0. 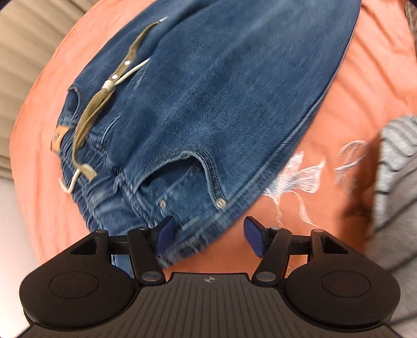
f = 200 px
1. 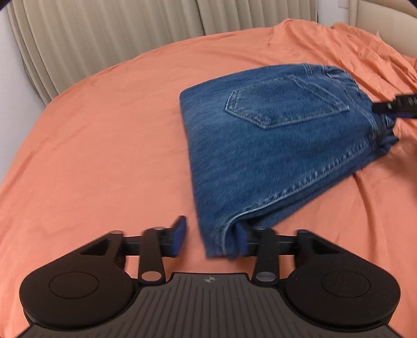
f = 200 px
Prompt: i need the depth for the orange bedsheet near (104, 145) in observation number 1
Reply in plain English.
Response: Maybe 29.6 centimetres.

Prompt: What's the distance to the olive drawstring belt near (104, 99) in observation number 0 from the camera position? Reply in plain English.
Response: 21.1 centimetres or so.

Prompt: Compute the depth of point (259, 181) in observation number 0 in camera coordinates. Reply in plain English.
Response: Around 16.5 centimetres.

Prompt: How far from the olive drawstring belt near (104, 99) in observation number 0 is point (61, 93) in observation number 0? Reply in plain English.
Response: Approximately 22.3 centimetres.

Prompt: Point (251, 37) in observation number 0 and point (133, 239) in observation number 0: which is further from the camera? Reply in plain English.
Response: The farther one is point (251, 37) in observation number 0.

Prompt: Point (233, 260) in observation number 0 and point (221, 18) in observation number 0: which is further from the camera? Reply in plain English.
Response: My answer is point (221, 18) in observation number 0.

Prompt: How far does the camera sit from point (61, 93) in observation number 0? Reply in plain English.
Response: Looks like 30.6 centimetres.

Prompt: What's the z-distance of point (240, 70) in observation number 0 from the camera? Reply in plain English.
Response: 18.0 centimetres or so.

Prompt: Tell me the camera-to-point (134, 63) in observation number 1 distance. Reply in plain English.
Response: 66.2 centimetres.

